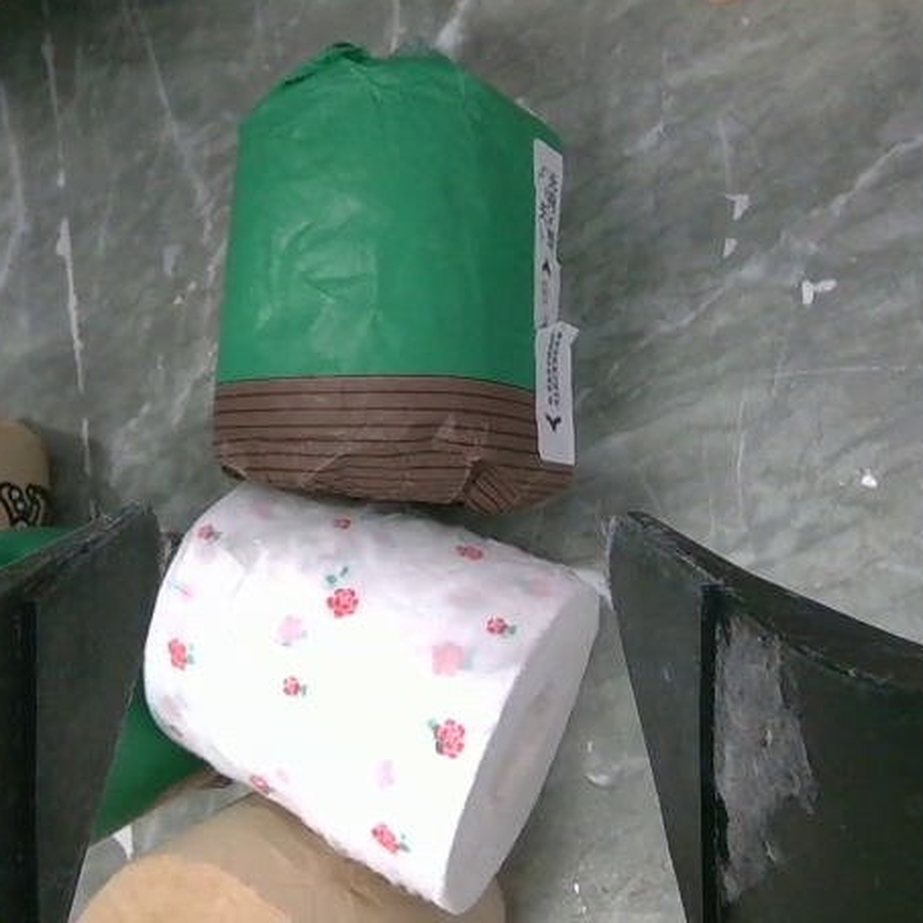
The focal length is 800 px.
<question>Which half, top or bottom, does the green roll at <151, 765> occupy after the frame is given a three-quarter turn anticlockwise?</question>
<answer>top</answer>
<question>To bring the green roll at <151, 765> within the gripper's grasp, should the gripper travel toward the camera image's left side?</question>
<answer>yes</answer>
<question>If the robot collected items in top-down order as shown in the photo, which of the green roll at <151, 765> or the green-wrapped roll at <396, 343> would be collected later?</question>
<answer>the green roll</answer>
